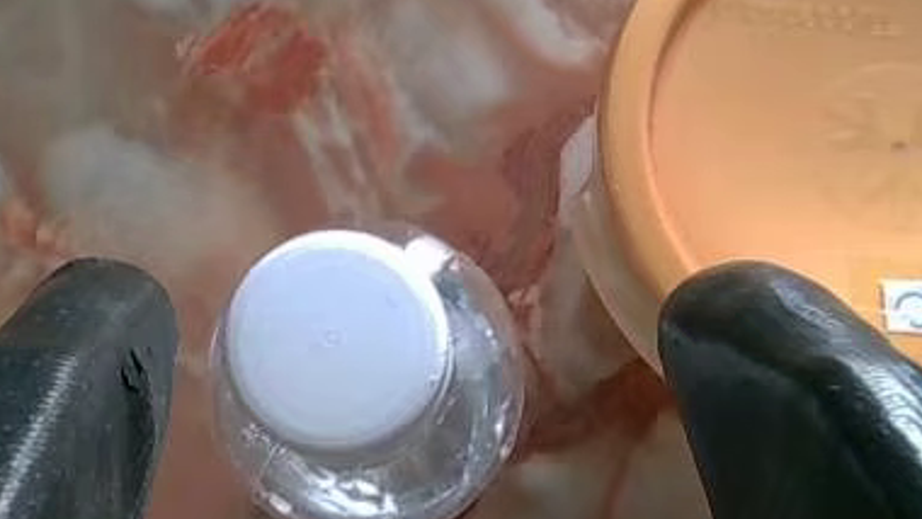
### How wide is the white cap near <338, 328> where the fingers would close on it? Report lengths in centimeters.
Approximately 2.7 centimeters

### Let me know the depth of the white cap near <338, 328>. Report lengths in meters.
Approximately 0.115 meters

